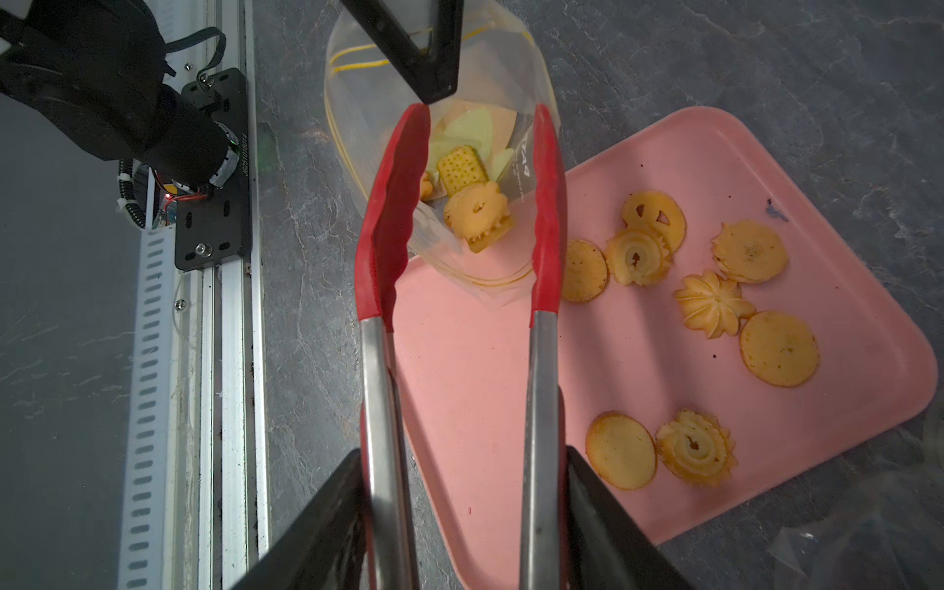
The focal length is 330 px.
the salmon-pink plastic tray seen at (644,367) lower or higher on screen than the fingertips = Higher
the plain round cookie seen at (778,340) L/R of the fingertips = Right
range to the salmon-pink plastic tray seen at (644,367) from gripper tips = 17 centimeters
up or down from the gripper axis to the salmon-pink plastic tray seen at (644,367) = Down
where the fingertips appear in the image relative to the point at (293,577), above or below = Above
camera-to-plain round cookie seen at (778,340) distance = 21 centimeters
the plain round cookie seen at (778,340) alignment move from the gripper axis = 20 centimeters to the right / 3 centimeters down
